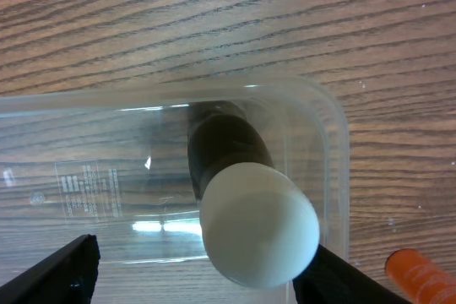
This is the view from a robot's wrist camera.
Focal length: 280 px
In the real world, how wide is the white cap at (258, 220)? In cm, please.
3.3

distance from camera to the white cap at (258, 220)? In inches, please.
2.6

